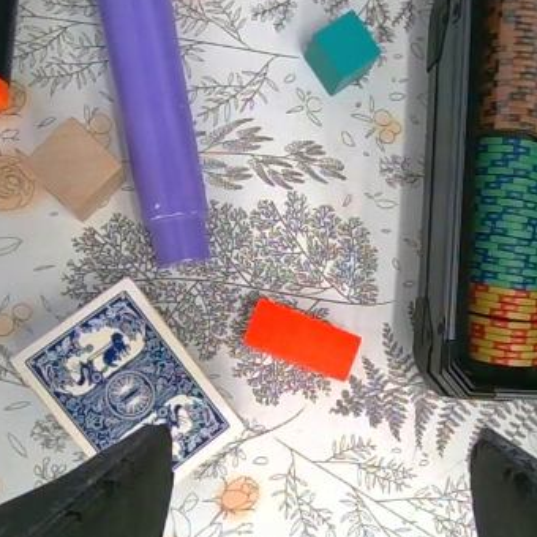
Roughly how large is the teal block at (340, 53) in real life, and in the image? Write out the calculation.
Physical size ≈ 3.2 cm
Edge pixels: (315, 71), (370, 34)
Size in pixels = √((370 − 315)² + (71 − 34)²) = 66 px
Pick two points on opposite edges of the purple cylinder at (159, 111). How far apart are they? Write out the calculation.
Physical size ≈ 3.0 cm
Edge pixels: (122, 118), (189, 106)
Size in pixels = √((189 − 122)² + (118 − 106)²) = 68 px
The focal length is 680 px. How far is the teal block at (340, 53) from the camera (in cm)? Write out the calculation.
Distance from the camera = focal length × physical size / size in pixels = 680 × 3.2 / 66 = 33.0 cm
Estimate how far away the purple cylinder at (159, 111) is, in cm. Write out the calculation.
Distance from the camera = focal length × physical size / size in pixels = 680 × 3.0 / 68 = 30.0 cm
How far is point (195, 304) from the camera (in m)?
0.336
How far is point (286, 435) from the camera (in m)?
0.346
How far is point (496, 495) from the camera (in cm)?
12.4
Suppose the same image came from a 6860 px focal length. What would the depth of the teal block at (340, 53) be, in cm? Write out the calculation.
Distance from the camera = focal length × physical size / size in pixels = 6860 × 3.2 / 66 = 332.6 cm
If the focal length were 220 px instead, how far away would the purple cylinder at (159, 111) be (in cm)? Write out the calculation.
Distance from the camera = focal length × physical size / size in pixels = 220 × 3.0 / 68 = 9.7 cm
